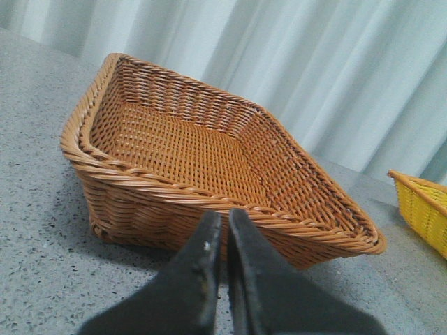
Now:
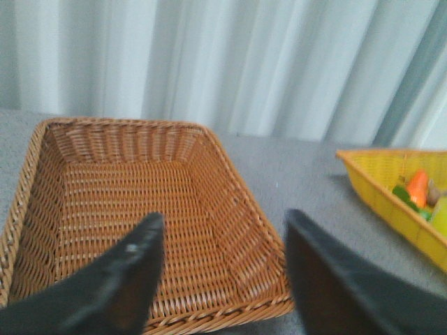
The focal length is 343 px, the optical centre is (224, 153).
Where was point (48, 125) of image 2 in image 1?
[120, 59]
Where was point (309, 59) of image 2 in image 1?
[366, 87]
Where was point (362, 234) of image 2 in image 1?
[413, 251]
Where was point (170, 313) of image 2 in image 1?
hidden
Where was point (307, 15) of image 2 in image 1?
[374, 41]
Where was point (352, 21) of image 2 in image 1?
[415, 59]
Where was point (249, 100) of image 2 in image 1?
[298, 113]
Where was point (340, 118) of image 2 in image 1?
[382, 156]
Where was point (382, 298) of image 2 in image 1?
on the gripper
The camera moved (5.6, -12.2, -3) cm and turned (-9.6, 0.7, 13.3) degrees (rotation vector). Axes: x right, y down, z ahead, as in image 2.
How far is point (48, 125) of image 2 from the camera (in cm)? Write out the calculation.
Match in image 1: (120, 59)
Lens distortion: small
Without the rotation = (120, 59) rotated by (9.6, -0.7, -13.3) degrees = (82, 23)
Shift in y = 23 − 125 = -102 px
Pixels from centre = 23 − 153 = -130 px
Depth = (focal length × move down − pixels from centre × move ahead) / shift = (343 × (-12.2) − (-130) × (-3)) / (-102) = (-4184.6 − 390) / (-102) = -4574.6 / (-102) = 44.8 cm
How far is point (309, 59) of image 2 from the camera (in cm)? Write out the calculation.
Match in image 1: (366, 87)
Lens distortion: small
Without the rotation = (366, 87) rotated by (9.6, -0.7, -13.3) degrees = (342, -7)
Shift in y = -7 − 59 = -66 px
Pixels from centre = -7 − 153 = -160 px
Depth = (focal length × move down − pixels from centre × move ahead) / shift = (343 × (-12.2) − (-160) × (-3)) / (-66) = (-4184.6 − 480) / (-66) = -4664.6 / (-66) = 70.7 cm
